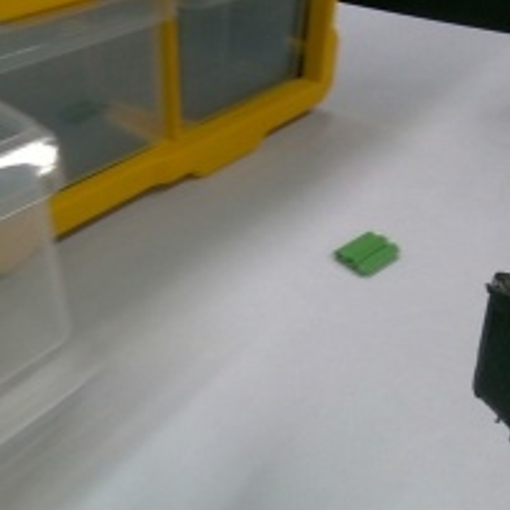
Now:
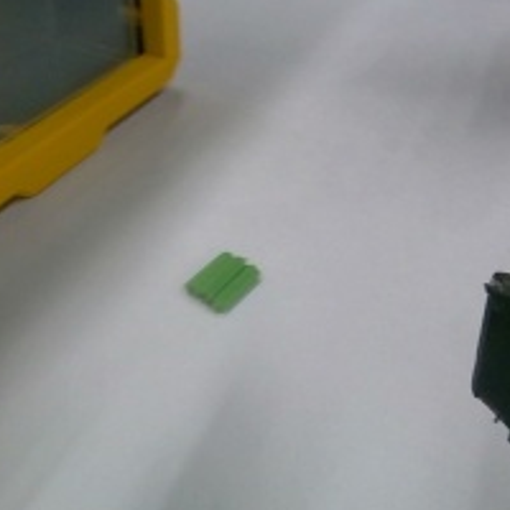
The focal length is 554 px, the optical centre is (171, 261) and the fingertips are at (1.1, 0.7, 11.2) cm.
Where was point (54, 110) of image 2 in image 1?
[226, 113]
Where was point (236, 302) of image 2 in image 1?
[379, 270]
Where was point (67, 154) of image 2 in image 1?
[233, 148]
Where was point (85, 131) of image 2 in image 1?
[250, 131]
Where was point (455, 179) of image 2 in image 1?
out of view
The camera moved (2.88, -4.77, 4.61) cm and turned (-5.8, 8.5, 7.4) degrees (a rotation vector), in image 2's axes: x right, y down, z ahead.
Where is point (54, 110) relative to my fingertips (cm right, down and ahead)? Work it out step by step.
Match in image 1: (226, 113)
Lens distortion: small
Corrected for the turn = (226, 113) rotated by (5.8, -8.5, -7.4) degrees = (120, 51)
Disparity in x = 120 − 54 = 66 px
Pixels from centre = 120 − 171 = -51 px
Depth = (focal length × move right − pixels from centre × move ahead) / disparity = (554 × 2.88 − (-51) × 4.61) / 66 = (1595.52 − (-235.11)) / 66 = 1830.63 / 66 = 27.7 cm
Right of the camera = (x − centre x) × depth / focal length = (54 − 171) × 27.7 / 554 = -5.9 cm
Down from the camera = (y − centre y) × depth / focal length = (110 − 261) × 27.7 / 554 = -7.5 cm
From the fingertips = (right, down, depth) − fingertips = (-5.9, -7.5, 27.7) − (1.1, 0.7, 11.2) = (-7.0, -8.2, 16.5) cm
Would closing now pinch that exact spot? no
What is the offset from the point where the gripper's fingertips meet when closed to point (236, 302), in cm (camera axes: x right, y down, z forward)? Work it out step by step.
Match in image 1: (379, 270)
Lens distortion: small
Corrected for the turn = (379, 270) rotated by (5.8, -8.5, -7.4) degrees = (287, 194)
Disparity in y = 194 − 302 = -108 px
Pixels from centre = 194 − 261 = -67 px
Depth = (focal length × move down − pixels from centre × move ahead) / disparity = (554 × (-4.77) − (-67) × 4.61) / (-108) = (-2642.58 − (-308.87)) / (-108) = -2333.71 / (-108) = 21.6 cm
Right of the camera = (x − centre x) × depth / focal length = (236 − 171) × 21.6 / 554 = 2.5 cm
Down from the camera = (y − centre y) × depth / focal length = (302 − 261) × 21.6 / 554 = 1.6 cm
From the fingertips = (right, down, depth) − fingertips = (2.5, 1.6, 21.6) − (1.1, 0.7, 11.2) = (1.4, 0.9, 10.4) cm
Would closing now pinch that exact spot? no
